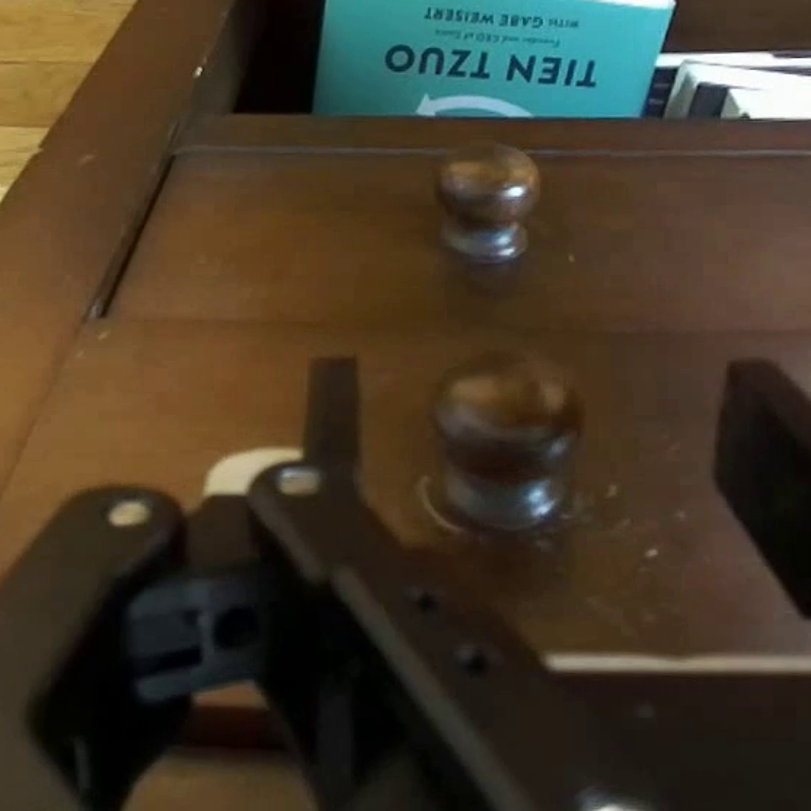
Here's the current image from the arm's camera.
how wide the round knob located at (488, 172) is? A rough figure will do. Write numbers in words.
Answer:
two centimetres
